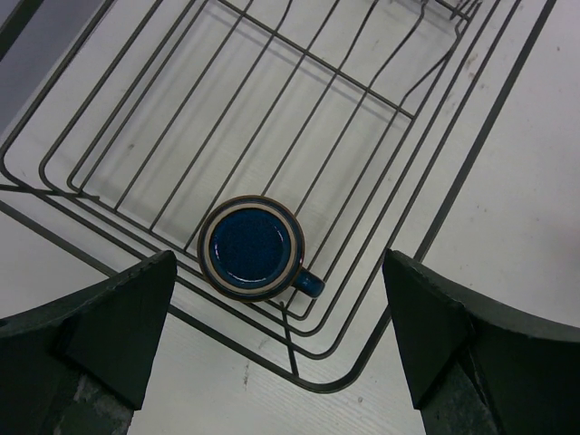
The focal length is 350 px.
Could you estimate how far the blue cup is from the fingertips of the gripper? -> Distance is 49 mm.
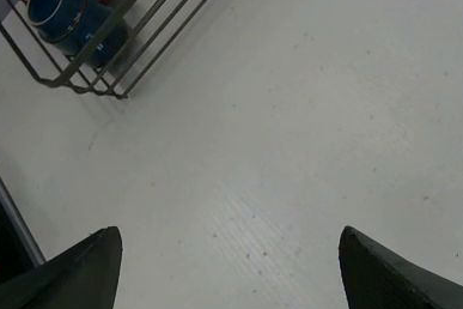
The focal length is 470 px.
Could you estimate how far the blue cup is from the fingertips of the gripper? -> Distance is 345 mm.
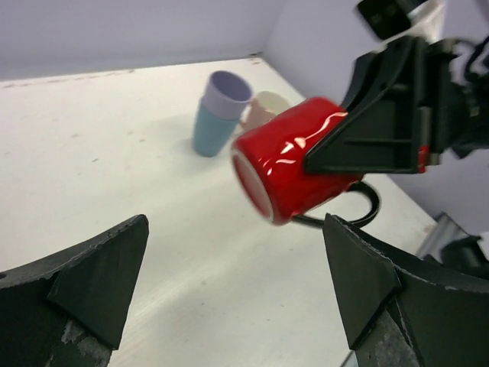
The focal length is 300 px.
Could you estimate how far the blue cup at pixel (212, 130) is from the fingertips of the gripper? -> Distance is 398 mm.
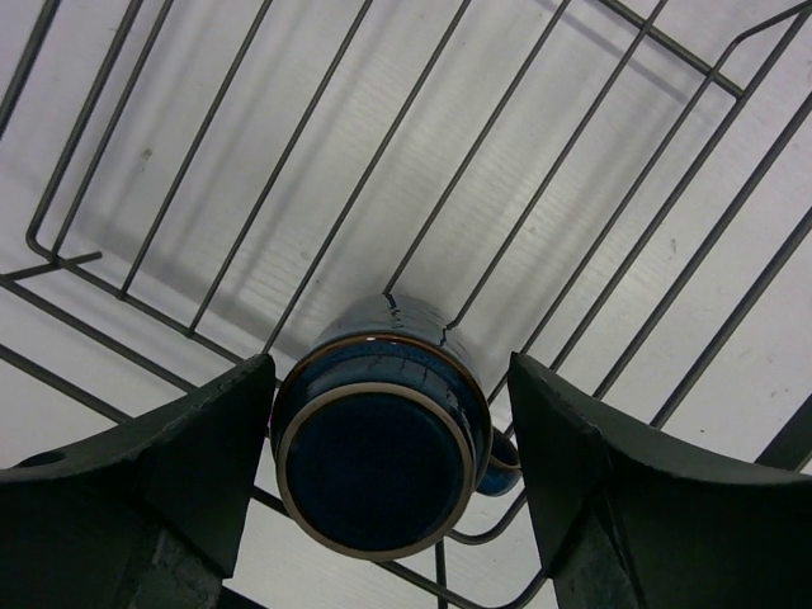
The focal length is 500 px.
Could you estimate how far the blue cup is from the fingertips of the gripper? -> Distance is 30 mm.
